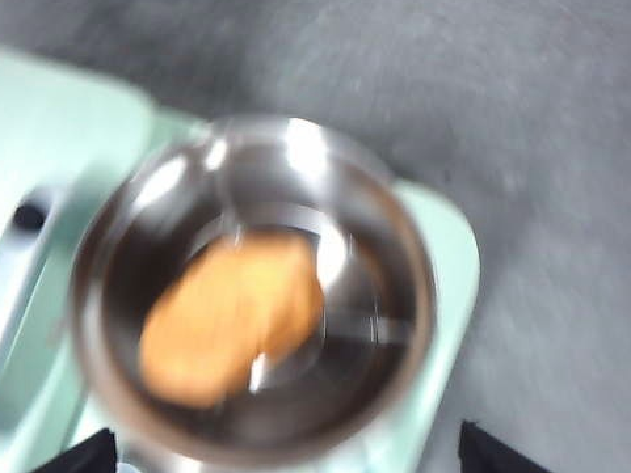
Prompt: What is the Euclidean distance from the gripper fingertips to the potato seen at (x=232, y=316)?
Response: around 12 centimeters

